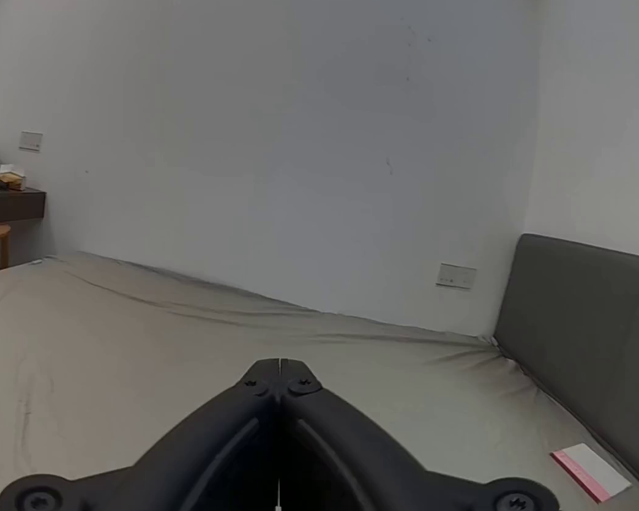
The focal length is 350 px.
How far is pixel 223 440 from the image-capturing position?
0.07 m

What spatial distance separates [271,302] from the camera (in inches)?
56.49

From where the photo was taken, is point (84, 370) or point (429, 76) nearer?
point (84, 370)

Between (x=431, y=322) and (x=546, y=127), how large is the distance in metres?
1.01

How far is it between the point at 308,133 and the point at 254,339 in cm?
82.8

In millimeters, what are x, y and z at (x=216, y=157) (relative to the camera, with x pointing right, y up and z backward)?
(-426, 406, -1363)

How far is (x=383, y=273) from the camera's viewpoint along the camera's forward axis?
1.45m

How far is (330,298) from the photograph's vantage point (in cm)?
146.6

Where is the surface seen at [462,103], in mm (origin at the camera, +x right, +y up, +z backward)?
(637, 637, -1336)

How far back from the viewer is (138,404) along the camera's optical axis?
61.3 centimetres

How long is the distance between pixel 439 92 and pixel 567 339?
1.08 metres

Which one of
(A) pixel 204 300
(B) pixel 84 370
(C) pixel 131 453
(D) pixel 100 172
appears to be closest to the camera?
(C) pixel 131 453

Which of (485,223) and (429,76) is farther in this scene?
(485,223)

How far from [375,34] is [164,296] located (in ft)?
4.52

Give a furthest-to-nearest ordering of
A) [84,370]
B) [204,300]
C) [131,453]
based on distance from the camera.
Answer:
1. [204,300]
2. [84,370]
3. [131,453]

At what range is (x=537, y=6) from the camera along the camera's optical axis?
1241 mm

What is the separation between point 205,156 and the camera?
1361mm

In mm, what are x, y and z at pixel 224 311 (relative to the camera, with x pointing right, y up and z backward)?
(-337, -208, -1215)

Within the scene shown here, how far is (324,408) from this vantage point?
8.5cm

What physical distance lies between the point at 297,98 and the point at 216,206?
0.57 metres

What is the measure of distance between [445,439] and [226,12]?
1747 millimetres

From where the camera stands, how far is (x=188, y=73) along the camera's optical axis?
1.29 m
